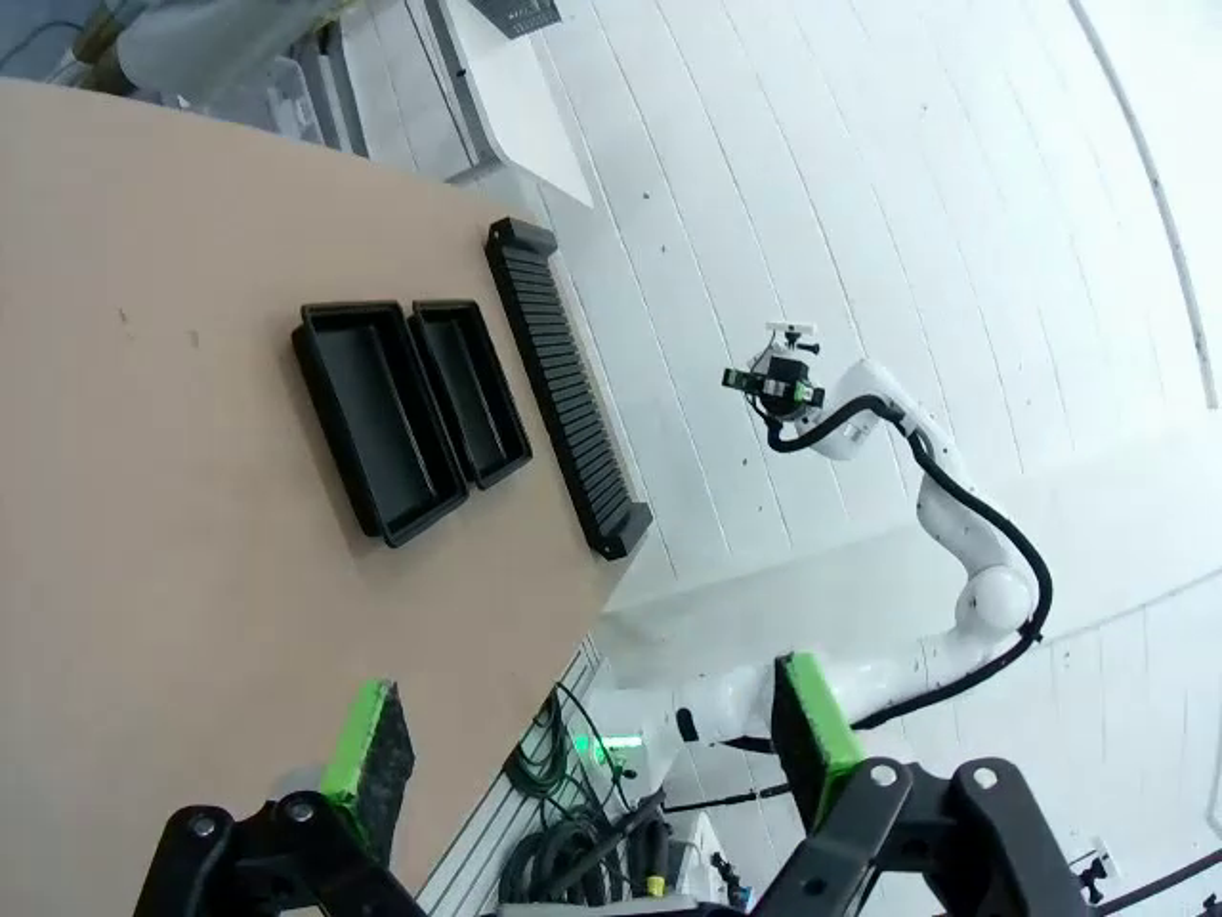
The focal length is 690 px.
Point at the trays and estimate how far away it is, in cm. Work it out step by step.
Location: (379, 421)
Edge pixels: (338, 304), (422, 529)
Apparent size = √((422 - 338)² + (529 - 304)²) = 240 px
Real size ≈ 18.8 cm
Depth = focal length · real size / apparent size = 690 · 18.8 / 240 = 54.0 cm
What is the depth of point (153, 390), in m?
0.339
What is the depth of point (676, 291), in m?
2.015
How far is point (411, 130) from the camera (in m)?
2.149
